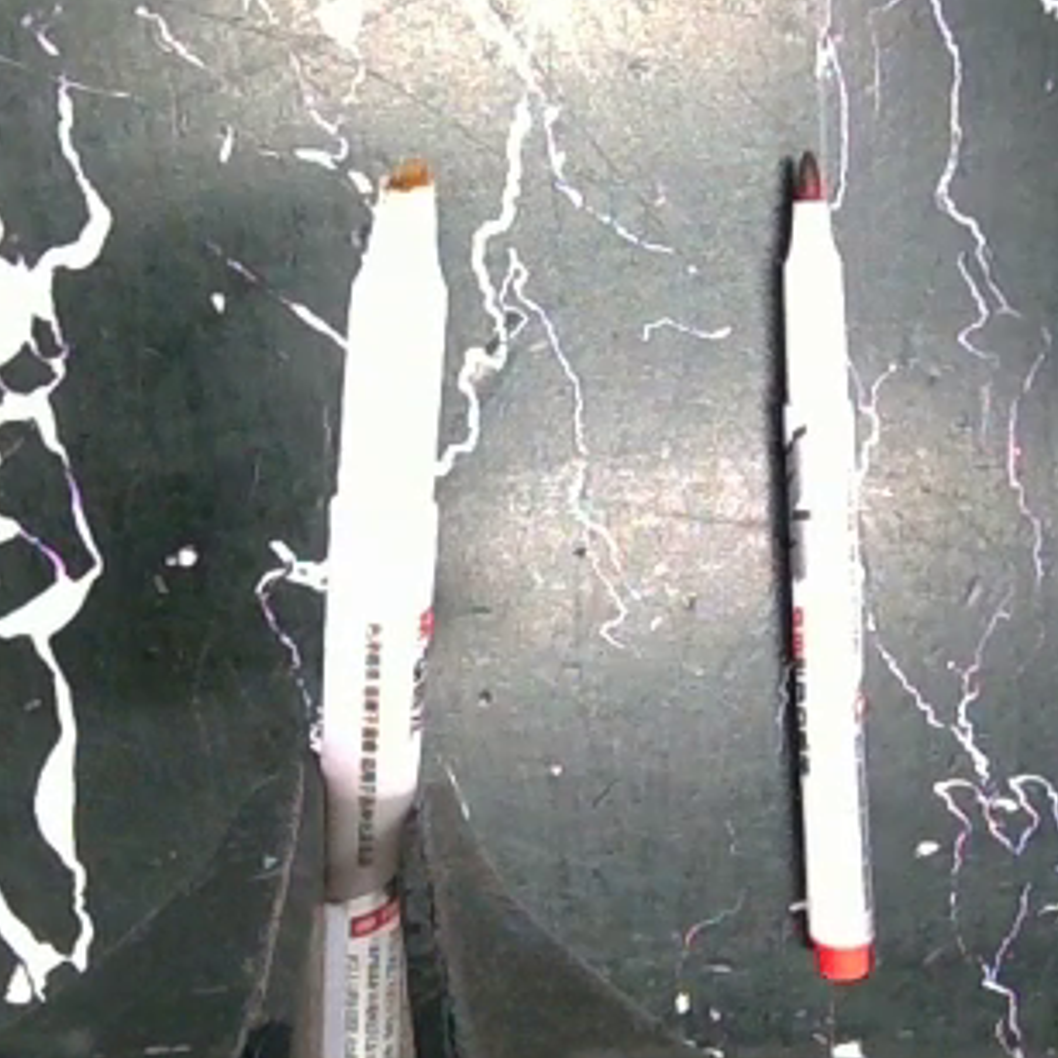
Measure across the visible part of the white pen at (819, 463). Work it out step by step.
True size ≈ 13.4 cm
Edge pixels: (808, 156), (839, 979)
Size in pixels = √((839 − 808)² + (979 − 156)²) = 824 px
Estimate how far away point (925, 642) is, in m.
0.222
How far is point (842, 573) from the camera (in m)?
0.208
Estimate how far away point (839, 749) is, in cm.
21.7
